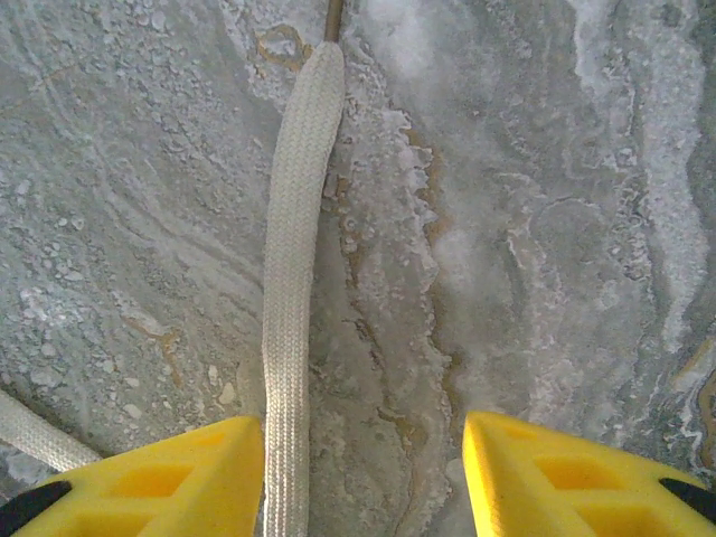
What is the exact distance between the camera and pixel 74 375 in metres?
0.105

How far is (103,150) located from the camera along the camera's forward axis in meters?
0.095

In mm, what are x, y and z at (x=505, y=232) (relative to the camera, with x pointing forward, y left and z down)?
(98, -33, -8)

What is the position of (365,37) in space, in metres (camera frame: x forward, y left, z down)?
(0.091, -0.001, -0.048)

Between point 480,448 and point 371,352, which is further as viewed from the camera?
point 371,352

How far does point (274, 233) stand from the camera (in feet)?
0.323

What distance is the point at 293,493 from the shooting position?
110mm

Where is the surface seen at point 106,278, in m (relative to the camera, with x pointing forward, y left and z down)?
(0.101, 0.059, 0.002)

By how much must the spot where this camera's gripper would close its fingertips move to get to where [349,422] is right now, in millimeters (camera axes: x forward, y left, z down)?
(13, 3, 2)

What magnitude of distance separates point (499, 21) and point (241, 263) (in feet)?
0.249

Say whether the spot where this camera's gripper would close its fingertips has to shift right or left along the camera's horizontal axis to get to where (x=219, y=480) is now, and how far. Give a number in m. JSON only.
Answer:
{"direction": "left", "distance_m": 0.023}

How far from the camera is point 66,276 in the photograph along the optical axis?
0.330ft

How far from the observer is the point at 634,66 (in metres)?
0.091

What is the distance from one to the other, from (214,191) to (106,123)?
0.027 m

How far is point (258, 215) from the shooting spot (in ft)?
0.321

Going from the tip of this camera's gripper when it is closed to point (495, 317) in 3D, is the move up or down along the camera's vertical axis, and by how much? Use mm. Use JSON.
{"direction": "up", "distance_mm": 24}

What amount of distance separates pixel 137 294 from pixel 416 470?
80mm

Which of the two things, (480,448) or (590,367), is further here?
(590,367)

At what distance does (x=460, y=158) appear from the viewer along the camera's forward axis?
0.312ft

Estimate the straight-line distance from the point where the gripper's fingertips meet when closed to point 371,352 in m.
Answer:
0.019

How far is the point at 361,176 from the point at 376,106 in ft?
0.049

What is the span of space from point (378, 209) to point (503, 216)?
0.028 metres

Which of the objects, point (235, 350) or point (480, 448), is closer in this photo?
point (480, 448)

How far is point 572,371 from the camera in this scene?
0.340 ft

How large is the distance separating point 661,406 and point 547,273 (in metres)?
0.045
